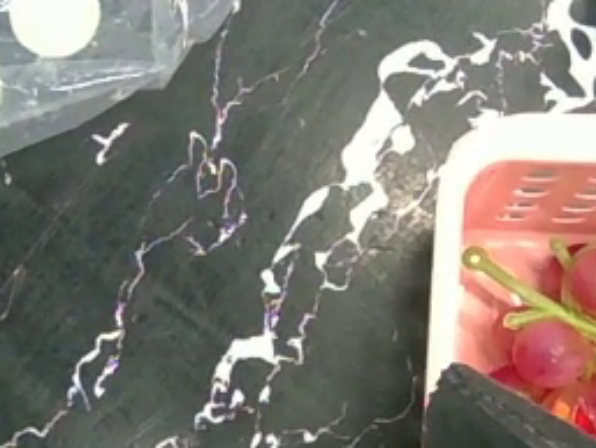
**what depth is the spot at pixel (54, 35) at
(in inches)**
about 12.9 inches

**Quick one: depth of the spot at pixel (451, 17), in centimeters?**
about 32.1 centimeters

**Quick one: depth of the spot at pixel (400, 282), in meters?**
about 0.311 meters

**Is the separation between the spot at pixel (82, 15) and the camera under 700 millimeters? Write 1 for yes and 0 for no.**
1

